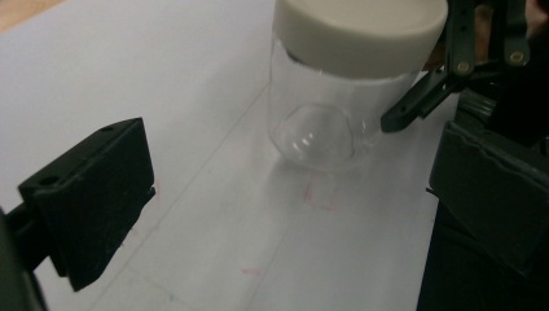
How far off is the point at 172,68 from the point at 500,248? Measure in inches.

Straight line: 12.8 inches.

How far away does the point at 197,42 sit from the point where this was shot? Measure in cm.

Approximately 34.2 centimetres.

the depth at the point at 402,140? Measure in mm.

It's about 288 millimetres away.

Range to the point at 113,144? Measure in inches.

It's roughly 2.7 inches from the lens.

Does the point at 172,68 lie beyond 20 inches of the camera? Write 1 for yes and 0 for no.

0

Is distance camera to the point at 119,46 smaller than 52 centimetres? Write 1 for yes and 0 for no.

1

